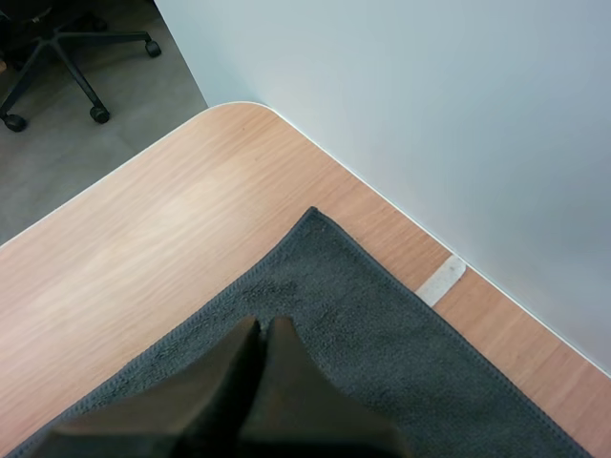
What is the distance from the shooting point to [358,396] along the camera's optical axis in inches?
6.95

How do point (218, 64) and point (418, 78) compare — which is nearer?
point (418, 78)

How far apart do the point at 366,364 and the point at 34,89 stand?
197.2 centimetres

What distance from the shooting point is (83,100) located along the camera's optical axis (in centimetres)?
149.6

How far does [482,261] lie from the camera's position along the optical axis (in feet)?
0.628

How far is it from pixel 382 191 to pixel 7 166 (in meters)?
1.660

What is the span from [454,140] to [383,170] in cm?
6.5

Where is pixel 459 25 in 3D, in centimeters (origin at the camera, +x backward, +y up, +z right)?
(-11.0, 6.2, 4.5)

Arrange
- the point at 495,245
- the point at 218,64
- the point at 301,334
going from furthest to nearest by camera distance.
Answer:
the point at 218,64 > the point at 301,334 > the point at 495,245

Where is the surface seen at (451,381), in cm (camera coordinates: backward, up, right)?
(-17.5, -7.1, 6.8)

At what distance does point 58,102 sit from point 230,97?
156.6cm

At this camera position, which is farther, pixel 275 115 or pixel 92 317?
pixel 275 115

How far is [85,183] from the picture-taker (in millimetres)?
1272

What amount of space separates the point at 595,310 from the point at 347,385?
11.1cm

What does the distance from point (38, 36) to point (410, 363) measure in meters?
1.866

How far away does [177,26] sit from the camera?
0.329 m

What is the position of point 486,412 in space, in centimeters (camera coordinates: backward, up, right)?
(-16.8, -8.3, 8.1)

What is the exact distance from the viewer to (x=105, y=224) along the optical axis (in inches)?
9.98

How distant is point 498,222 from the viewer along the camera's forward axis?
15.9 centimetres

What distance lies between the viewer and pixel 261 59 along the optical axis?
0.239m

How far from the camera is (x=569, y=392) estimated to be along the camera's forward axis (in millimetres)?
169

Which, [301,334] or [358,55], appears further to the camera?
[301,334]

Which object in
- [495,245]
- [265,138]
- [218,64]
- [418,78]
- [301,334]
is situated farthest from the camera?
[218,64]
